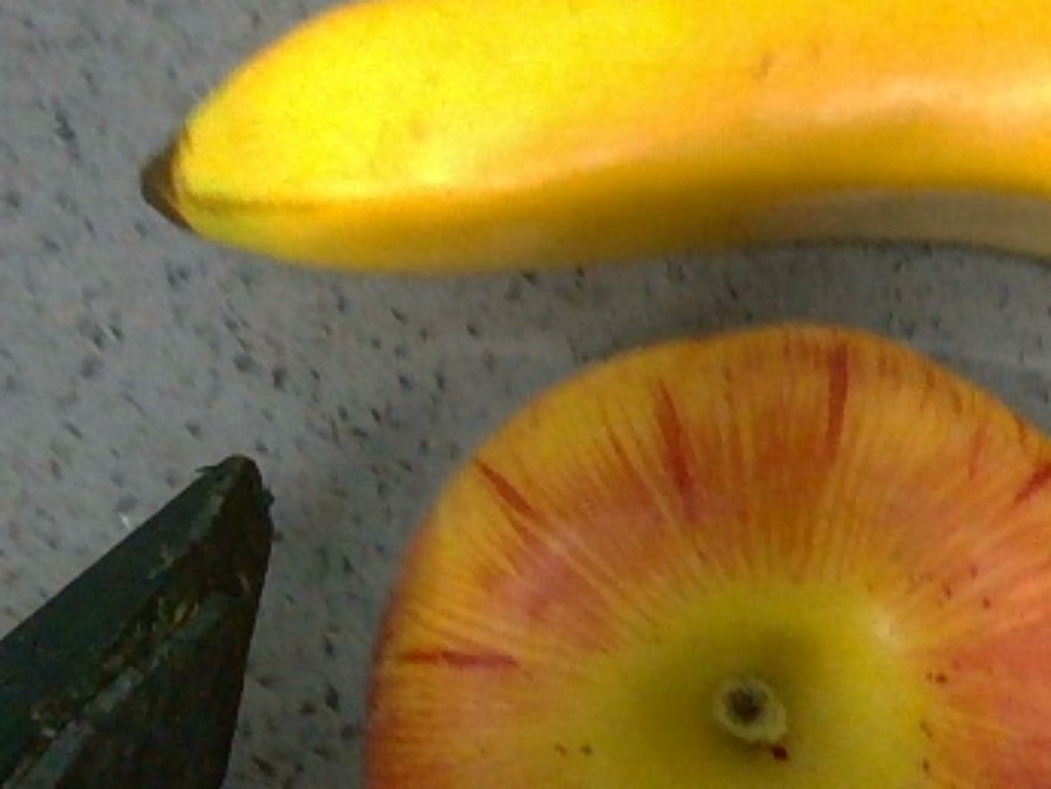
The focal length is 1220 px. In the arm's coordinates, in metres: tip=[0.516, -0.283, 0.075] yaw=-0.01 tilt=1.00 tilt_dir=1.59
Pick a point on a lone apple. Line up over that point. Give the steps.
Lone apple: pixel (784, 677)
Going straight down, the gripper lands at: (751, 477)
Offset right in the image ≈ 0.001 m
Offset up in the image ≈ -0.017 m
Image right, in the arm's axes = (cos(yaw), sin(yaw)) = (cos(-0.01), sin(-0.01)) = (1.000, -0.010)
Image up, in the arm's axes = (-sin(yaw), cos(yaw)) = (0.010, 1.000)
Move = offset right · image right + offset up · image up = 0.001 · (1.000, -0.010) + (-0.017) · (0.010, 1.000) = (0.001, -0.017) m
Goal = tip + move = (0.516, -0.283) + (0.001, -0.017) = (0.517, -0.300) m
Distance to move = √(0.001² + (-0.017)²) = 0.017 m
Lined up to begin with (within 0.02 m)? 0.017 < 0.02, so yes
